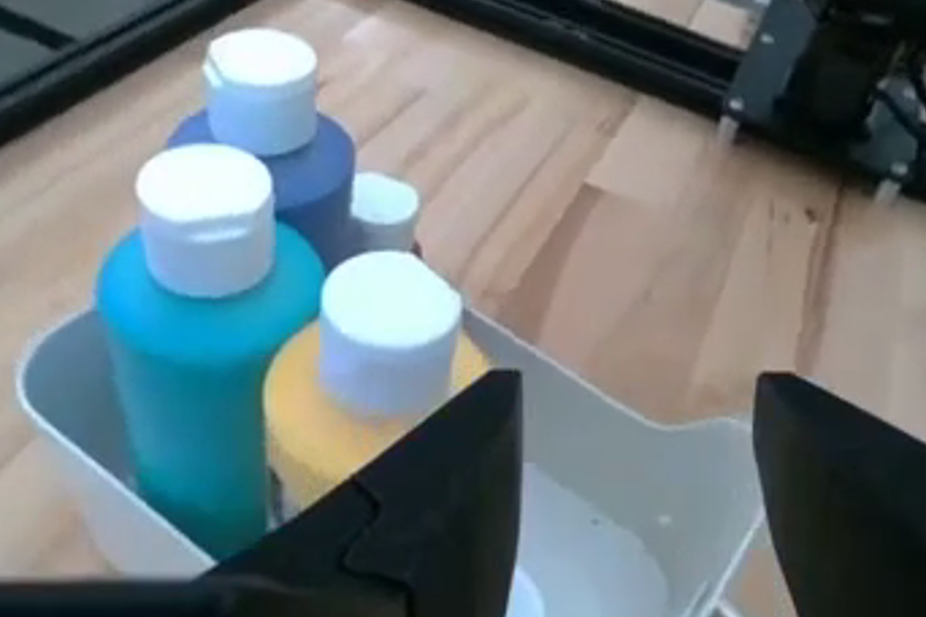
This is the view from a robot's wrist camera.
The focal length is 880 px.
The white cap @ (207, 188) is the target. How far do I shift sideways and vertically to align?
(A) 8.4 cm left, then 0.9 cm up
(B) 8.4 cm right, then 0.9 cm up
=> (A)
Sideways, where's the blue bottle @ (212, 280) compared to the fingertips?
(A) 8.5 cm right
(B) 8.5 cm left
=> (B)
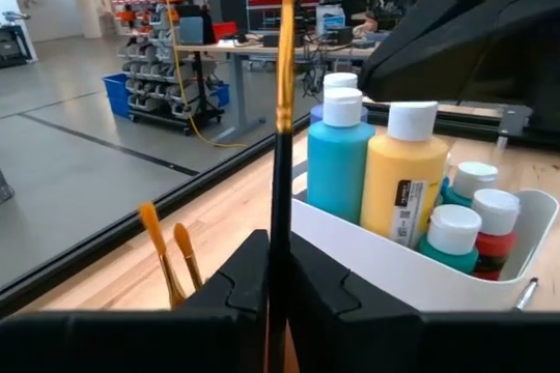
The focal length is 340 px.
The blue bottle @ (339, 135) is the target. How far do I shift sideways and vertically to align?
(A) 5.7 cm left, then 1.0 cm up
(B) 5.7 cm right, then 1.0 cm up
=> (B)
Sideways, where's the white cap @ (496, 203) compared to the fingertips?
(A) 15.4 cm right
(B) 15.4 cm left
=> (A)
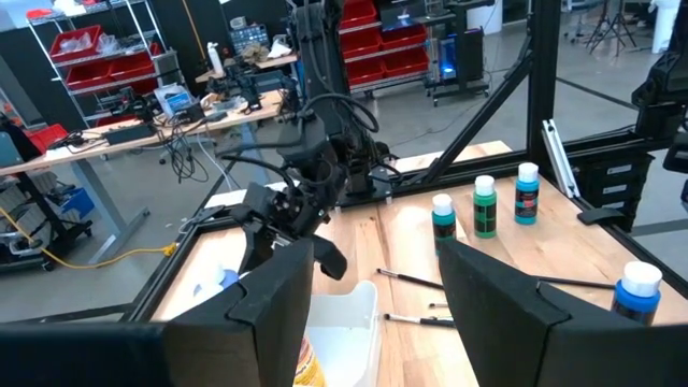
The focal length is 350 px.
The white cap @ (641, 280) is the target. How far do I shift sideways and vertically to align?
(A) 26.2 cm left, then 12.6 cm down
(B) 26.2 cm right, then 12.6 cm up
(C) 26.2 cm left, then 12.6 cm up
(D) 26.2 cm right, then 12.6 cm down
=> (D)
